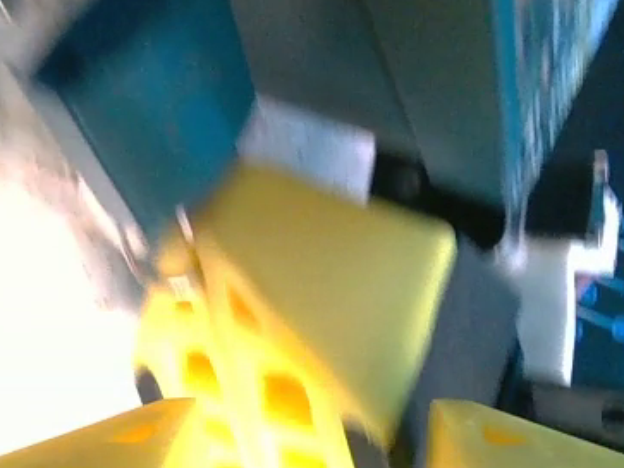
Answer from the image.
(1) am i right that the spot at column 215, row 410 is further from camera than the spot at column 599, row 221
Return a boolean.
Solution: false
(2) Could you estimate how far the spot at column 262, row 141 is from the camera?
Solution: 18.0 centimeters
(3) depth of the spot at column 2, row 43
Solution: 10.1 centimeters
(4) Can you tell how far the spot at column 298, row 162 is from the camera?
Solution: 20.3 centimeters
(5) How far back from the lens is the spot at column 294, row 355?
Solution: 8.9 centimeters
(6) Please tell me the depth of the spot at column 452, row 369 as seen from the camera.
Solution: 10.4 centimeters
